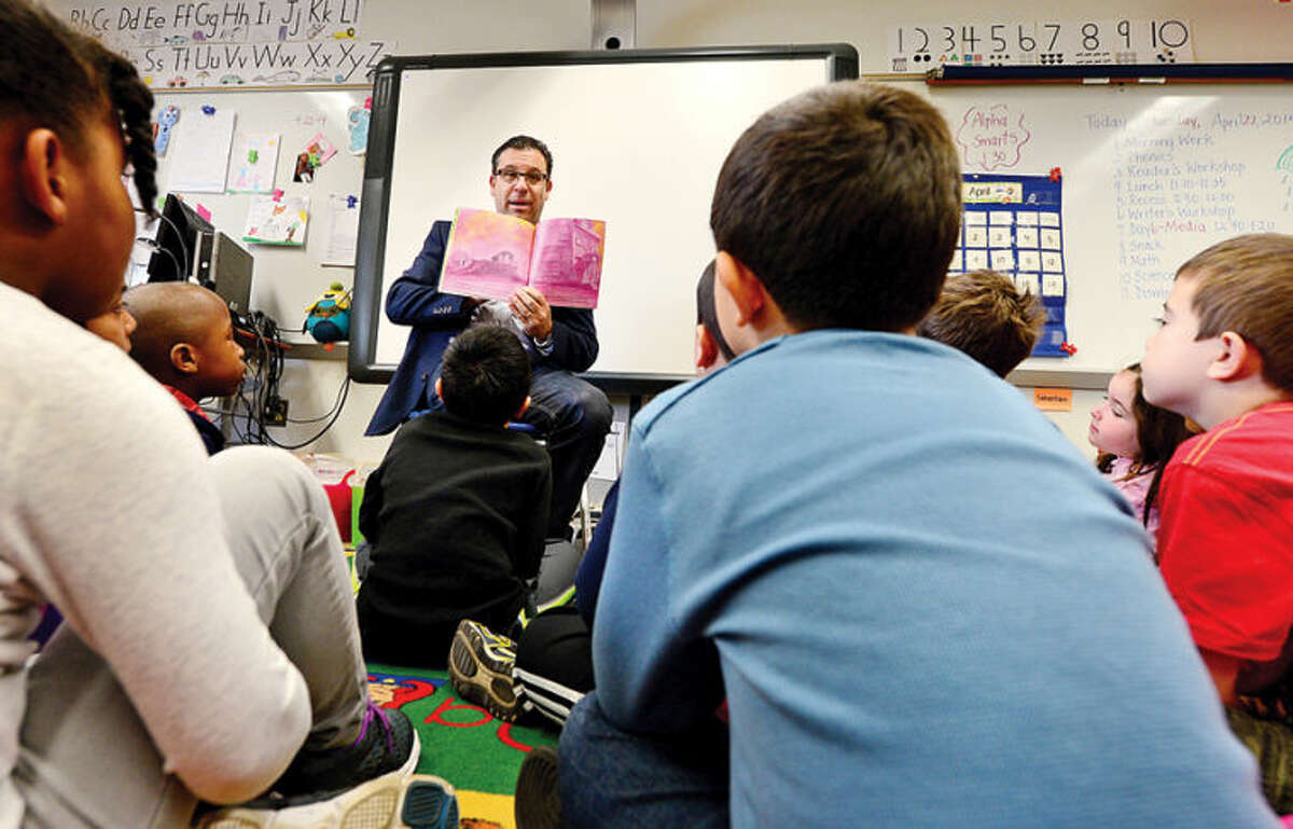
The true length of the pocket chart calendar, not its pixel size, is 0.69m.
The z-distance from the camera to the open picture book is 2.03m.
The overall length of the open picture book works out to 0.40m.
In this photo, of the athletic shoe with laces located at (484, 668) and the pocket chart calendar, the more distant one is the pocket chart calendar.
